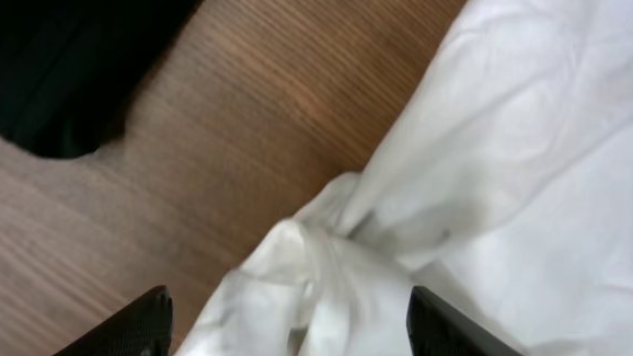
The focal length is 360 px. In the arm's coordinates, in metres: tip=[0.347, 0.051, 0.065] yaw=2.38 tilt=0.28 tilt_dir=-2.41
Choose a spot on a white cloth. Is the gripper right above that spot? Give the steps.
White cloth: at (487, 211)
Spot straight below the gripper: (288, 246)
Error right in the picture ≈ 0.096 m
Error up in the picture ≈ 0.005 m
Picture right, in the arm's axes = (cos(yaw), sin(yaw)) = (cos(2.38), sin(2.38)) = (-0.724, 0.690)
Picture up, in the arm's axes = (-sin(yaw), cos(yaw)) = (-0.690, -0.724)
Move = error right × picture right + error up × picture up = 0.096 × (-0.724, 0.690) + 0.005 × (-0.690, -0.724) = (-0.073, 0.063) m
New position = tip + move = (0.347, 0.051) + (-0.073, 0.063) = (0.274, 0.114) m
Length of the move = √((-0.073)² + 0.063²) = 0.096 m
Lined up (within 0.02 m)? 0.096 ≥ 0.02, so no
